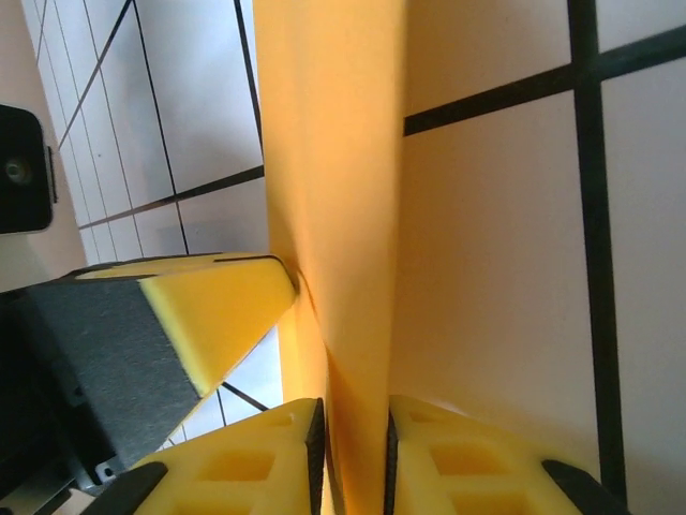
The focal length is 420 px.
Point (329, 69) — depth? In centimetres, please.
9.1 cm.

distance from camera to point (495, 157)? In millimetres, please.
77 mm.

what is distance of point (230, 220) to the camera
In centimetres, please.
17.3 cm.

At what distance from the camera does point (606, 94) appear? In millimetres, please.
62 mm.

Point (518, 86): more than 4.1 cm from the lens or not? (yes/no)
Yes.

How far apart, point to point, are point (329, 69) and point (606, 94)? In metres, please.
0.053 m.

